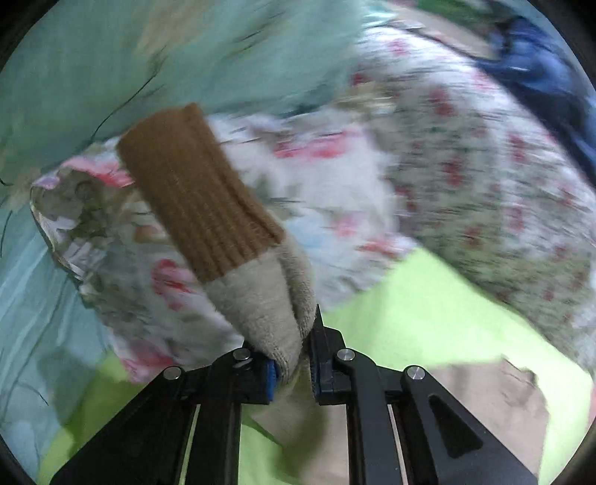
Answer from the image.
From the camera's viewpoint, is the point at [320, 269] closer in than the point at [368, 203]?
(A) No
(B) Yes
(B) Yes
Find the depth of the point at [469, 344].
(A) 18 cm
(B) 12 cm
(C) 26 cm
(C) 26 cm
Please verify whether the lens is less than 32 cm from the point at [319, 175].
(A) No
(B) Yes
(B) Yes
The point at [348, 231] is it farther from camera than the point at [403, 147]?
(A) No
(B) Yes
(A) No
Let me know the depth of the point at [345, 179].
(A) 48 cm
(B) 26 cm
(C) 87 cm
(B) 26 cm
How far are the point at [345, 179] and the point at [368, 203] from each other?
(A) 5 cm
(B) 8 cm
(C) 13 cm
(A) 5 cm
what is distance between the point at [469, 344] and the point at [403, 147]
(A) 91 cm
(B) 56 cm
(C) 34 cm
(C) 34 cm
